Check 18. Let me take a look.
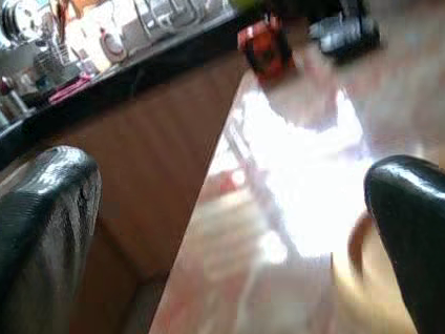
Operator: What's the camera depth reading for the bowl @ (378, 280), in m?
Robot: Approximately 0.191 m.
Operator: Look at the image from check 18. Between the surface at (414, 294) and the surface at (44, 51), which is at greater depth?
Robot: Looks like the surface at (44, 51).
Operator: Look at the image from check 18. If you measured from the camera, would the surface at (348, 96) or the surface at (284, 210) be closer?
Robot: Looks like the surface at (284, 210).
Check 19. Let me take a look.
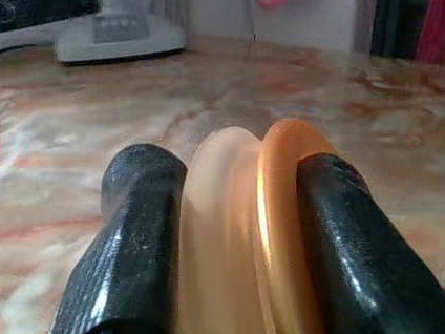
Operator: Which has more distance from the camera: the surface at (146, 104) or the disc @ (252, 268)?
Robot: The surface at (146, 104), I'd say.
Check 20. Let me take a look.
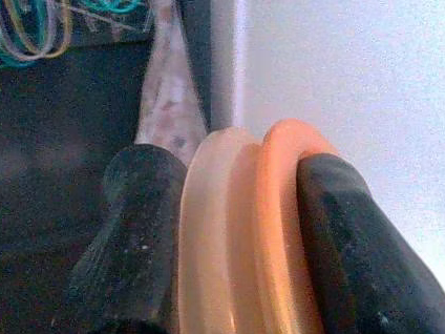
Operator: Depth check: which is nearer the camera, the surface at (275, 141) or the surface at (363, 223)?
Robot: The surface at (363, 223) is in front.
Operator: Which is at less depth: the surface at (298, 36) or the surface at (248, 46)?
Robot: The surface at (298, 36) is the nearer one.
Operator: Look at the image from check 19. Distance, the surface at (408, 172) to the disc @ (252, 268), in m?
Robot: Somewhere around 0.355 m.
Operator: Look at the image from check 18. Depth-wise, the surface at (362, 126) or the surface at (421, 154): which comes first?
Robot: the surface at (421, 154)
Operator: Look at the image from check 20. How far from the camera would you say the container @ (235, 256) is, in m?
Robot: It's 0.072 m away.
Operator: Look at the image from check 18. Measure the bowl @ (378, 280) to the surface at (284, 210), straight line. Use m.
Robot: Just about 0.179 m.
